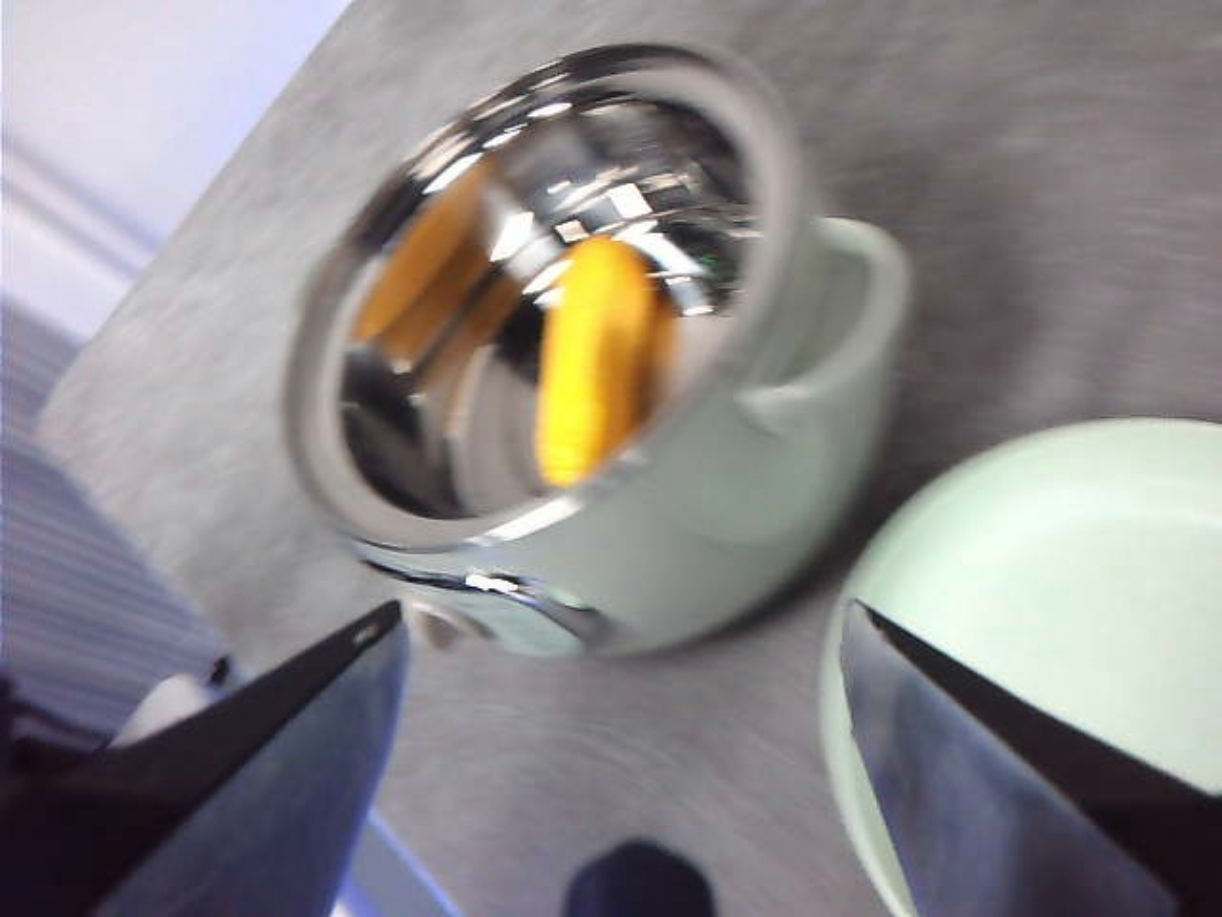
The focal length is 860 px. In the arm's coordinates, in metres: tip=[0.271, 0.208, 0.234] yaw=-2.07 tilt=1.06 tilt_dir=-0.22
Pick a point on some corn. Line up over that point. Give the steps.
Corn: at (590, 363)
Where the gripper would land: (909, 878)
Offset right in the image ≈ -0.081 m
Offset up in the image ≈ 0.190 m
Image right, in the arm's axes = (cos(yaw), sin(yaw)) = (cos(-2.07), sin(-2.07)) = (-0.479, -0.878)
Image up, in the arm's axes = (-sin(yaw), cos(yaw)) = (0.878, -0.479)
Move = offset right × image right + offset up × image up = -0.081 × (-0.479, -0.878) + 0.190 × (0.878, -0.479) = (0.206, -0.020) m
Target = tip + move = (0.271, 0.208) + (0.206, -0.020) = (0.477, 0.188) m
Distance to move = √(0.206² + (-0.020)²) = 0.207 m
Lined up before the move (within 0.02 m)? 0.207 ≥ 0.02, so no
